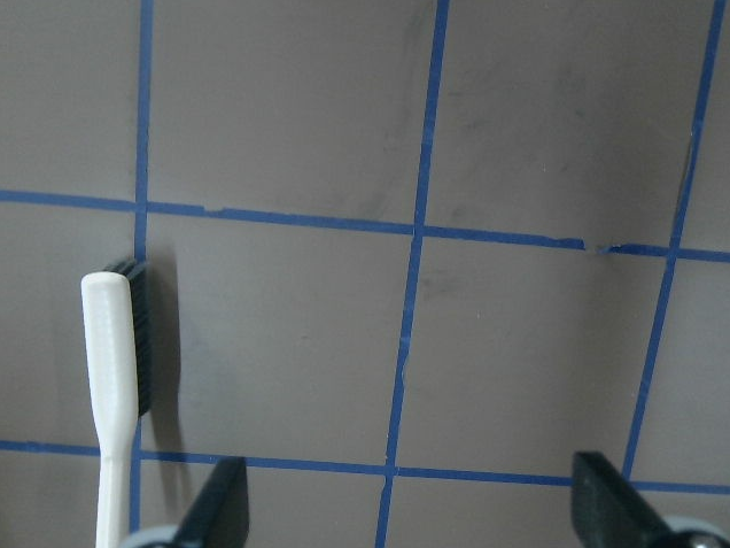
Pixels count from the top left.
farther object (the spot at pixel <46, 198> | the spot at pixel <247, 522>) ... The spot at pixel <46, 198>
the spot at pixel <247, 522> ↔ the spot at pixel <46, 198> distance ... 41.6 cm
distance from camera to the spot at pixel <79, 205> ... 46.0 cm
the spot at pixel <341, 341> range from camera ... 49.2 cm
